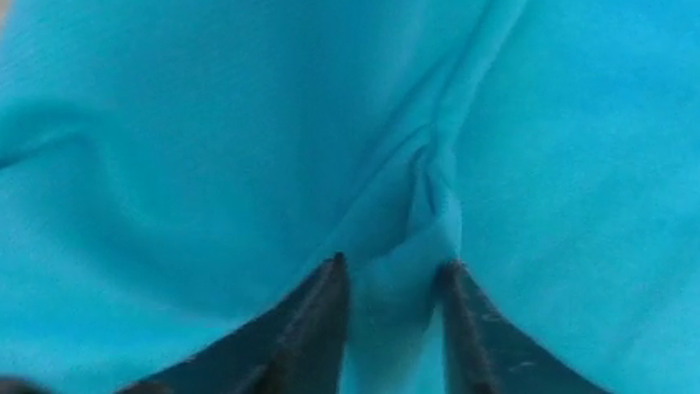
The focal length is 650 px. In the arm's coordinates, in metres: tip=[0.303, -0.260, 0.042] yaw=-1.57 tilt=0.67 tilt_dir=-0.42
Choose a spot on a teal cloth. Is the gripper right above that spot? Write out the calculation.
Teal cloth: at (611, 53)
Going straight down, the gripper lands at: (382, 259)
Gap right in the picture ≈ 0.070 m
Gap up in the picture ≈ 0.047 m
Picture right, in the arm's axes = (cos(yaw), sin(yaw)) = (cos(-1.57), sin(-1.57)) = (0.001, -1.000)
Picture up, in the arm's axes = (-sin(yaw), cos(yaw)) = (1.000, 0.001)
Move = gap right * picture right + gap up * picture up = 0.070 * (0.001, -1.000) + 0.047 * (1.000, 0.001) = (0.047, -0.070) m
Goal = tip + move = (0.303, -0.260) + (0.047, -0.070) = (0.350, -0.330) m
Length of the move = sqrt(0.047^2 + (-0.070)^2) = 0.084 m
Lined up (within 0.02 m)? 0.084 >= 0.02, so no
